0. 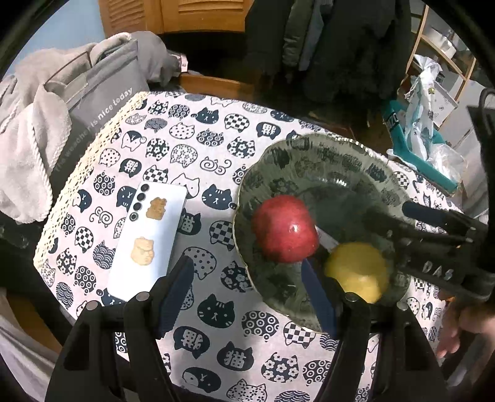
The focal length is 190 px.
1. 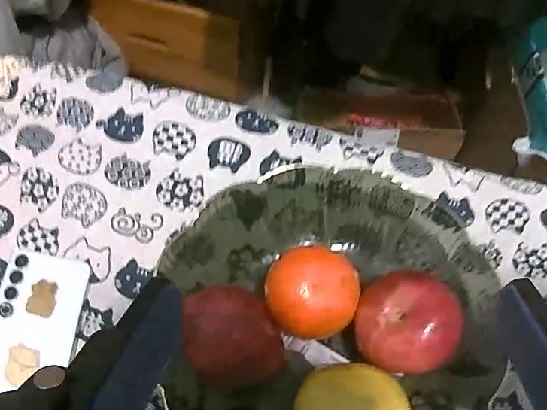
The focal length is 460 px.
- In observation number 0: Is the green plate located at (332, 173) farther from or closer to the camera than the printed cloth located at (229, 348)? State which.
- farther
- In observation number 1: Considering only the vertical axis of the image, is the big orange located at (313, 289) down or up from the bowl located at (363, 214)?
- down
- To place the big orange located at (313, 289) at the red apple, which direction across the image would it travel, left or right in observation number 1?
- right
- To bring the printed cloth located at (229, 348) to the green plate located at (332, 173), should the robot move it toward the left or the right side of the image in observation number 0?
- right
